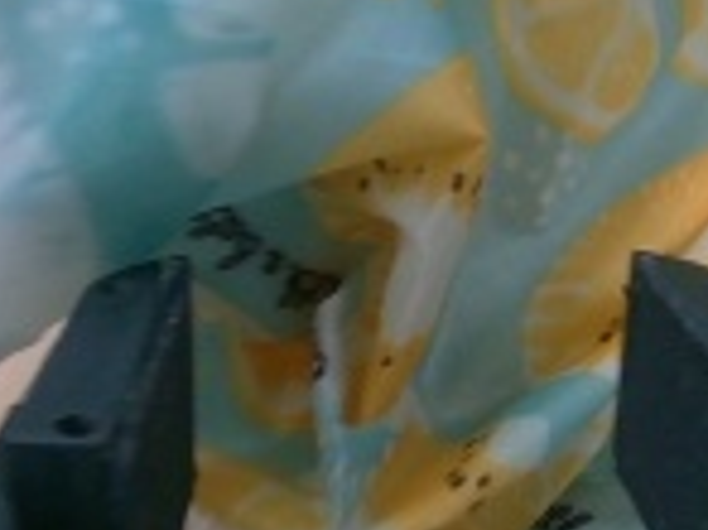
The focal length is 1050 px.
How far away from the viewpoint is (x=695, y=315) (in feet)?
0.286

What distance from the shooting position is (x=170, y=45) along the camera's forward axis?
8.5 centimetres

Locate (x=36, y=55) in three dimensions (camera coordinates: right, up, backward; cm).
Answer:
(-2.6, 1.7, -8.3)

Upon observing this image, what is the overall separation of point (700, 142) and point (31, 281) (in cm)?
9.2

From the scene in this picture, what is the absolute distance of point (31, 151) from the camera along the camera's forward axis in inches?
3.33

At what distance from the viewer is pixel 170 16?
3.31 inches

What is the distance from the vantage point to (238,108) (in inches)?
3.50

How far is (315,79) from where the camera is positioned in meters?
0.090

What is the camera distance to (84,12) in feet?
0.270

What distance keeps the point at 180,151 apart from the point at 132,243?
0.035 ft

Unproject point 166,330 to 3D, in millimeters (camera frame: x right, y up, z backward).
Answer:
(-16, -5, -86)

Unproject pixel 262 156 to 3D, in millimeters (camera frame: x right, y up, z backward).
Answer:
(-8, 9, -91)

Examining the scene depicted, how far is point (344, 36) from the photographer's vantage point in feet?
0.293

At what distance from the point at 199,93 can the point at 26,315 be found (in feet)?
0.085

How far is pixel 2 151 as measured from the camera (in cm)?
8.4

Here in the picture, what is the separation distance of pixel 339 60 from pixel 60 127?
0.079 feet
